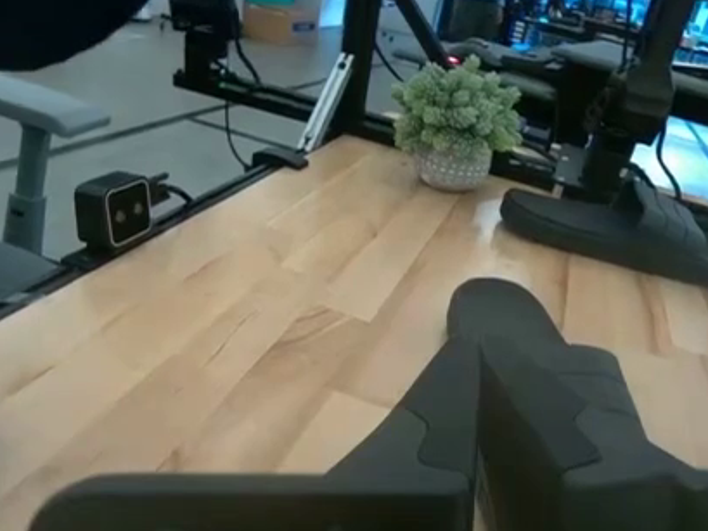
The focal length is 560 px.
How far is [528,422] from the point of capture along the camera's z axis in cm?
6.9

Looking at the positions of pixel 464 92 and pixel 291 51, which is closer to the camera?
pixel 464 92

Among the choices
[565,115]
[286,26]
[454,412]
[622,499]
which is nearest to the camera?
[622,499]

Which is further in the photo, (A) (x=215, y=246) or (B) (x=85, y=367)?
(A) (x=215, y=246)

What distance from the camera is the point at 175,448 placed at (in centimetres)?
29.9

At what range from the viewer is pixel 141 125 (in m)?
2.932

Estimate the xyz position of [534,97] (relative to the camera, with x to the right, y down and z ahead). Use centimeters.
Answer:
(35.2, -32.9, 105.7)

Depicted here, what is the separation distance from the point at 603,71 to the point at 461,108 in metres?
0.565

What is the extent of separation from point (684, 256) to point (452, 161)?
267 mm

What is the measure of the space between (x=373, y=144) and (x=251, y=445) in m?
0.560

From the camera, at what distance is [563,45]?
1.073 m

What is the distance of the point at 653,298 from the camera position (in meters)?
0.506

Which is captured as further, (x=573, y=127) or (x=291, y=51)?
(x=291, y=51)

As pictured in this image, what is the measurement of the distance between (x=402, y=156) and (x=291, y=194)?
22.7cm

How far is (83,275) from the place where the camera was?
419 millimetres

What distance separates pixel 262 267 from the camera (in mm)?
464

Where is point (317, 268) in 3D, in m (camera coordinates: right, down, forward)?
(-0.028, 0.003, 0.473)

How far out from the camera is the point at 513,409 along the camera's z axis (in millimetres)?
75

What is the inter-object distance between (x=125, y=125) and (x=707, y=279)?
2.855m

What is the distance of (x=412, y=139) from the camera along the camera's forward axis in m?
0.635

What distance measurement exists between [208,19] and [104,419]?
27.80 inches

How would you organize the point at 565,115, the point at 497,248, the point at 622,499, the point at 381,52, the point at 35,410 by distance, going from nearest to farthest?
the point at 622,499, the point at 35,410, the point at 497,248, the point at 381,52, the point at 565,115

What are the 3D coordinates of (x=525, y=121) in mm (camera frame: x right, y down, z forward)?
(342, -287, 1082)
